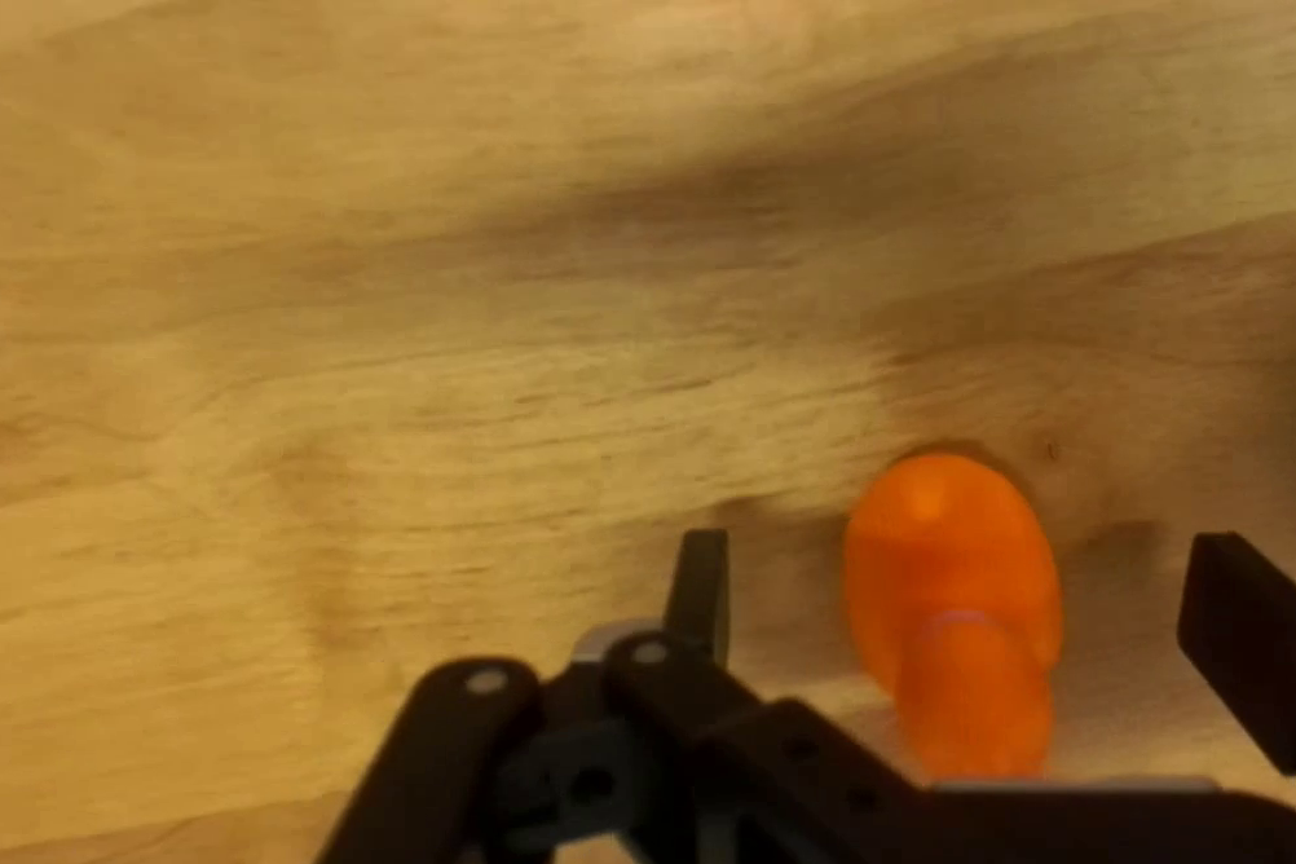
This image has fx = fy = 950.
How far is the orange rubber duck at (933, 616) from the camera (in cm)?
16.3
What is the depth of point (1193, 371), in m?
0.16
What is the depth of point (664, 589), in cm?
18.2
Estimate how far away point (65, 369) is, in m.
0.18
